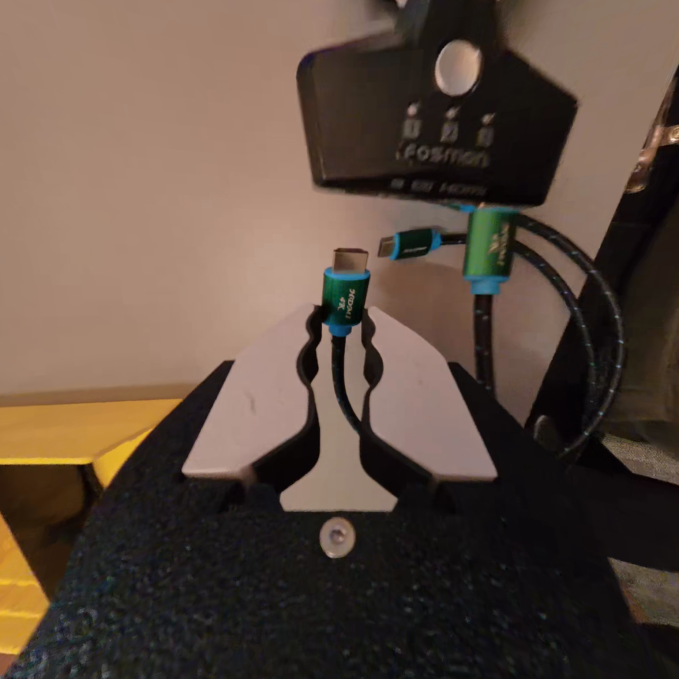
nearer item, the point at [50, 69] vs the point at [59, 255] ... point at [50, 69]
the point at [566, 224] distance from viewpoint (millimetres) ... 209
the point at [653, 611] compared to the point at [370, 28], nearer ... point at [370, 28]
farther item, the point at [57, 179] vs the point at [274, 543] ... point at [57, 179]
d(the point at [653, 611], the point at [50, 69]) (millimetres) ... 2056
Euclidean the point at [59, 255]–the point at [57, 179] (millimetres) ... 62
